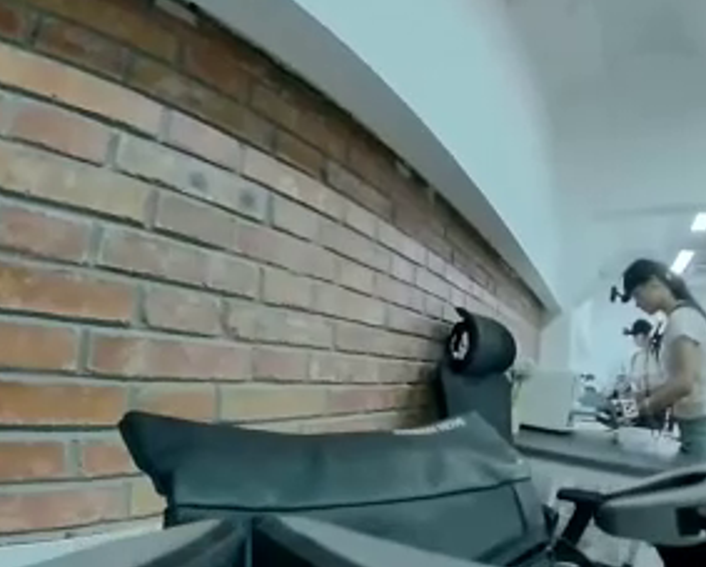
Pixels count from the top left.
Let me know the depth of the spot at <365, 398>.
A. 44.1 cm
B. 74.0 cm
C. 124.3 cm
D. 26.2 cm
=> B. 74.0 cm
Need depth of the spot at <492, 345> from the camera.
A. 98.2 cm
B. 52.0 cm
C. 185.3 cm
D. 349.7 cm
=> A. 98.2 cm
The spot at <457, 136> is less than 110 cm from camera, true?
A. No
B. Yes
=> B. Yes
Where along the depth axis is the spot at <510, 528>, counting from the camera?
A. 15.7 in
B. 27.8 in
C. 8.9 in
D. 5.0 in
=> C. 8.9 in
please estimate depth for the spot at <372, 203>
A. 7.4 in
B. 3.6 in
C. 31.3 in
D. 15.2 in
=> C. 31.3 in
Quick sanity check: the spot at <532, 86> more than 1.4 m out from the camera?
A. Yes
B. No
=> A. Yes
